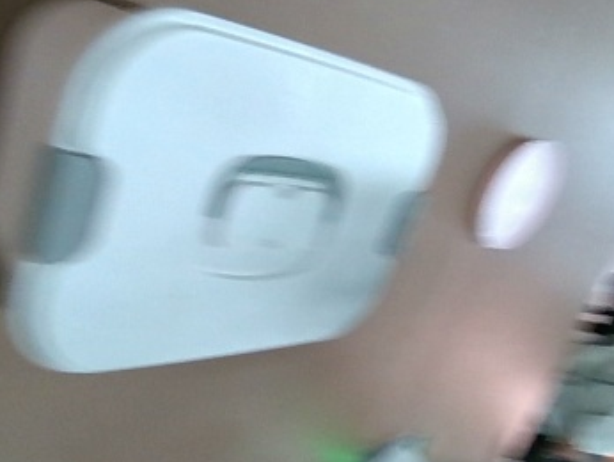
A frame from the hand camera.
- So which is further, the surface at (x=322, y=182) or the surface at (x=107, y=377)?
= surface at (x=107, y=377)
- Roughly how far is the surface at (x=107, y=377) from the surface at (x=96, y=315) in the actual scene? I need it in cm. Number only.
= 26.5
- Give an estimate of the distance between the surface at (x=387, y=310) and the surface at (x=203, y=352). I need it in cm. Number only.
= 50.5
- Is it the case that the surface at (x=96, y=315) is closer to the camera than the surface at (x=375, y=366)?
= Yes
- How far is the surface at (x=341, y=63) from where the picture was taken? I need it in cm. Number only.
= 50.4
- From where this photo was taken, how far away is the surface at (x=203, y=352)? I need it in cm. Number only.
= 53.9
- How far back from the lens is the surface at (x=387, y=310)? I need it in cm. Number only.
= 100.2
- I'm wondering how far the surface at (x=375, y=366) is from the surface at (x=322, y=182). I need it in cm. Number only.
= 56.9
